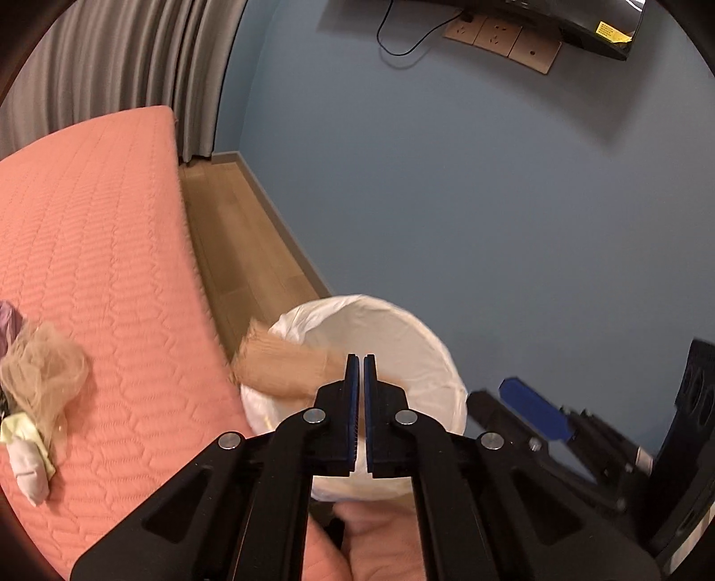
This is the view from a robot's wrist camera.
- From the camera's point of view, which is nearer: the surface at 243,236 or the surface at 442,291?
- The surface at 442,291.
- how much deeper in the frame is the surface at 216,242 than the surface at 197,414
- 81.1 centimetres.
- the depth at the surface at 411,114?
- 53.2 centimetres.
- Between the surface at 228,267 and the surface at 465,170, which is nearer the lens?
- The surface at 465,170.
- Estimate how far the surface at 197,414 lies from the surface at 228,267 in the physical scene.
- 86.1 centimetres.
